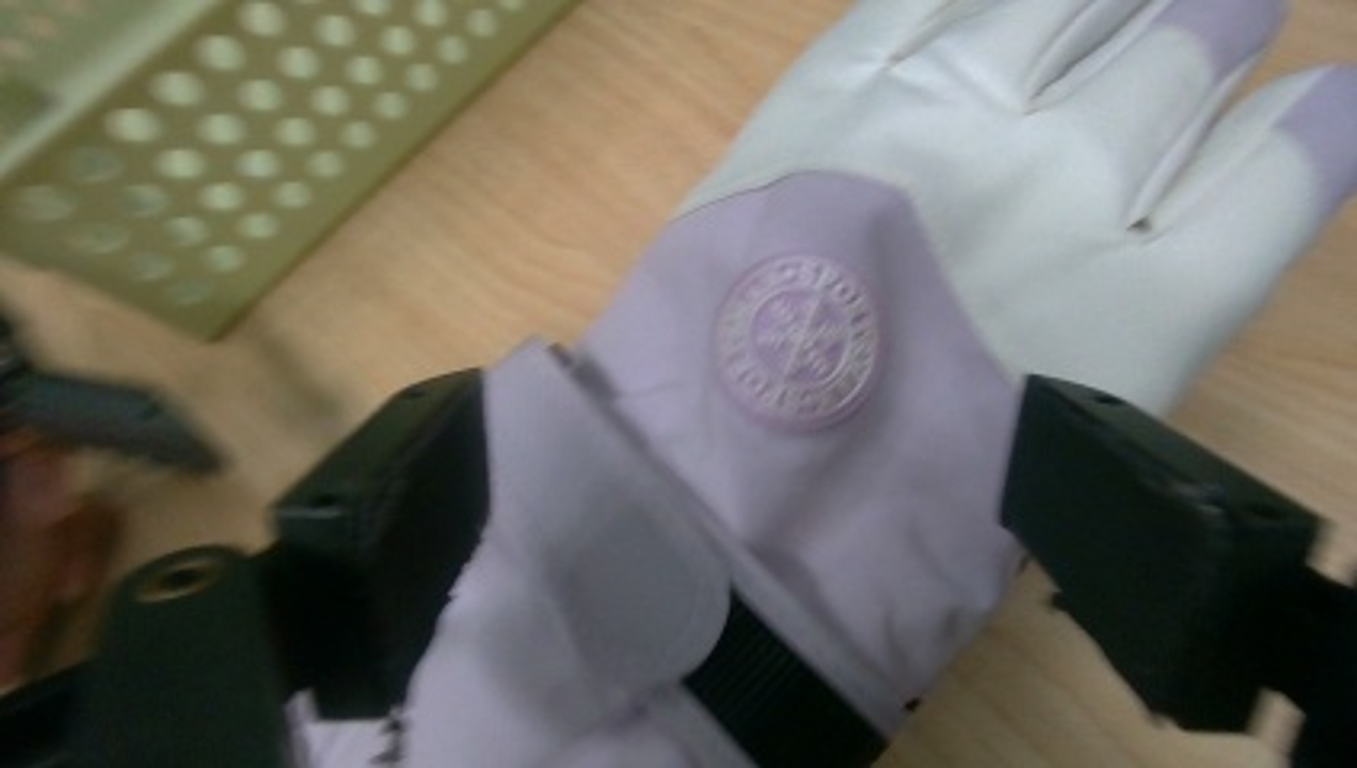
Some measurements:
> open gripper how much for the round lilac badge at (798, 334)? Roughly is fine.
3 cm
